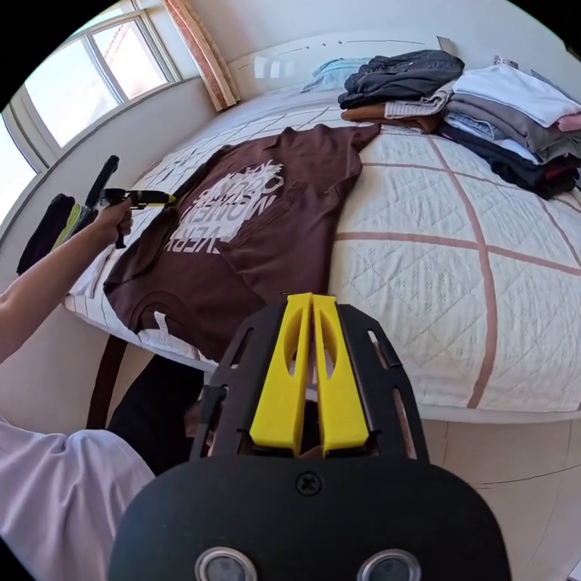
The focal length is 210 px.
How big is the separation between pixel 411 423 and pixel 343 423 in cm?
2.3

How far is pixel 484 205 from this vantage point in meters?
0.187

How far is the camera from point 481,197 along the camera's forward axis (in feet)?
0.645

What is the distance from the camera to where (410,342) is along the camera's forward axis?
15.1 centimetres

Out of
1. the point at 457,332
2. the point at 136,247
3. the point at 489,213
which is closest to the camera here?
the point at 457,332

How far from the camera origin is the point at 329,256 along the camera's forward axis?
204 mm

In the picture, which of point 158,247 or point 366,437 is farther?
point 158,247

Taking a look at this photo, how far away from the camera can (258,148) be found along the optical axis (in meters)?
0.454

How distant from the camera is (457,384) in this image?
130 mm

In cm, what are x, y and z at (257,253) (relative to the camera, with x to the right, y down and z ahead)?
(-3.7, -4.2, 23.9)

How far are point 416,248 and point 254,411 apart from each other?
19.7 centimetres

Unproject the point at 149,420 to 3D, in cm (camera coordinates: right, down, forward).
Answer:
(-27.1, 22.4, 29.8)

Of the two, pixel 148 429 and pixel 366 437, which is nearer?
pixel 366 437

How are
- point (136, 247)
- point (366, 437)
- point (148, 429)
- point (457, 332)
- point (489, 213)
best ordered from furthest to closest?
1. point (136, 247)
2. point (148, 429)
3. point (489, 213)
4. point (457, 332)
5. point (366, 437)

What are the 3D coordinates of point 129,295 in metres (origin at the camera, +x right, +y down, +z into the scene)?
(-0.275, -0.002, 0.311)

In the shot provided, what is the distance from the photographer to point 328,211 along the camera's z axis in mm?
226

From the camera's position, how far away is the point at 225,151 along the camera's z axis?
534mm

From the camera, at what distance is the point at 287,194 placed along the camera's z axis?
0.275 meters

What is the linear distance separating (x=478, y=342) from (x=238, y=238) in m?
0.278

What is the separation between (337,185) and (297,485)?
278mm

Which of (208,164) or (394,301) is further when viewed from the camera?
(208,164)

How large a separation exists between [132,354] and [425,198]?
146.1cm

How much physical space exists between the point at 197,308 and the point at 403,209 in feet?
0.857
